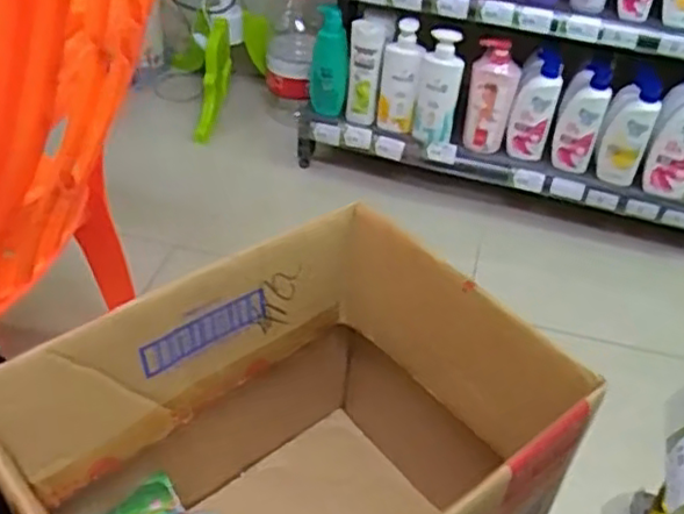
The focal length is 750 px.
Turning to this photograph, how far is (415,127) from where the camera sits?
5.107ft

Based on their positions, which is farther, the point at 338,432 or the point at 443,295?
the point at 338,432

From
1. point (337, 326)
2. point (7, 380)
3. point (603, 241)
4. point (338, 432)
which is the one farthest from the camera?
point (603, 241)

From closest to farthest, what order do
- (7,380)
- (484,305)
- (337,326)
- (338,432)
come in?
(7,380)
(484,305)
(337,326)
(338,432)

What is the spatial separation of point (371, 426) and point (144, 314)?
340 millimetres

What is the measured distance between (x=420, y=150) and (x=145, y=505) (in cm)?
108.3

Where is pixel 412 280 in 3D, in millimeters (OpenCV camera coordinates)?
(57, 19, 605)

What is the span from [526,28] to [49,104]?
107.8 centimetres

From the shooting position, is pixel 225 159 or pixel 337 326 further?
pixel 225 159

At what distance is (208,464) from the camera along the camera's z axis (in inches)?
27.87

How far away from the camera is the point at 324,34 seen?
155.7 cm

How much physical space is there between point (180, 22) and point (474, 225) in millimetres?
787

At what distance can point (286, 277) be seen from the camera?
24.10 inches

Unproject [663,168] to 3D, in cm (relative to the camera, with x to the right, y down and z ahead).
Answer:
(62.6, -17.3, 145.0)

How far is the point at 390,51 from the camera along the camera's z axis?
1.50 metres

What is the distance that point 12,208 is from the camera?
661 mm

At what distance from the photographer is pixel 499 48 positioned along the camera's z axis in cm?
145.9

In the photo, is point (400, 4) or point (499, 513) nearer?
point (499, 513)

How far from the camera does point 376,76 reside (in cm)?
153.2

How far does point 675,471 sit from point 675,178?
1020 mm

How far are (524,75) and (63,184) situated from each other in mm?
1032

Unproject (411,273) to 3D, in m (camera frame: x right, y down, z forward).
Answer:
(0.056, 0.014, 0.603)

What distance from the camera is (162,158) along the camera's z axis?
5.151ft
